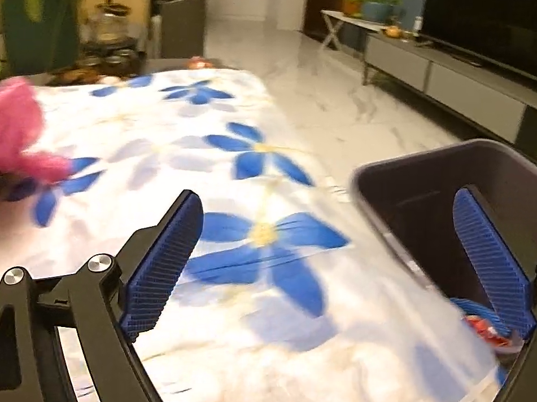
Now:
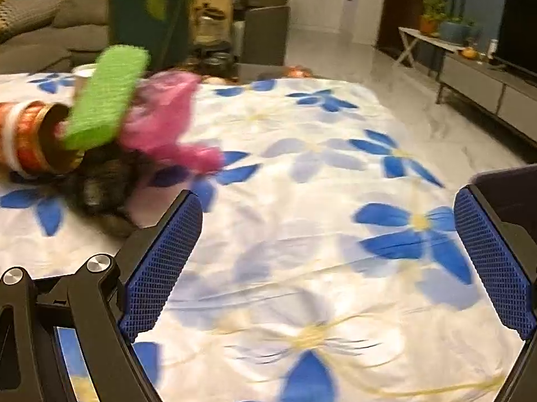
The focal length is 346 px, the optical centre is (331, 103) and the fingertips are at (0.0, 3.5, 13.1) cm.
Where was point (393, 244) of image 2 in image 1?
[221, 265]
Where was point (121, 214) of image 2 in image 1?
out of view
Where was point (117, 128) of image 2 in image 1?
out of view
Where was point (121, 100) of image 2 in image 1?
out of view
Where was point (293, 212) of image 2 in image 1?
[119, 225]
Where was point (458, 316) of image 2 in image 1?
[296, 360]
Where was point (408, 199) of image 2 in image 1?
[256, 205]
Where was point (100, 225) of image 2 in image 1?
out of view
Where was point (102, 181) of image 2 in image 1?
out of view
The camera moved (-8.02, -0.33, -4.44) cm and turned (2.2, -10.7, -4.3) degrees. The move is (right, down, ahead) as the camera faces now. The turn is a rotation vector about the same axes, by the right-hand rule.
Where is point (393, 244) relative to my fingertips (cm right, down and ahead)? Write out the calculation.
In image 1: (221, 265)
Lens distortion: too large to triangulate
Depth ≈ 22.5 cm
Right of the camera ≈ 4.4 cm
Down from the camera ≈ 9.9 cm
From the fingertips = (right, down, depth) - fingertips = (4.4, 9.9, 22.5) - (0.0, 3.5, 13.1) = (4.4, 6.4, 9.4) cm
Between the fingers? no
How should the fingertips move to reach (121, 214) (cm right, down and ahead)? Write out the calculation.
In image 1: out of view, so can't triangulate
Depth ≈ 20.5 cm
Right of the camera ≈ -15.1 cm
Down from the camera ≈ 8.0 cm
From the fingertips = (right, down, depth) - fingertips = (-15.1, 8.0, 20.5) - (0.0, 3.5, 13.1) = (-15.1, 4.5, 7.4) cm
Between the fingers? no
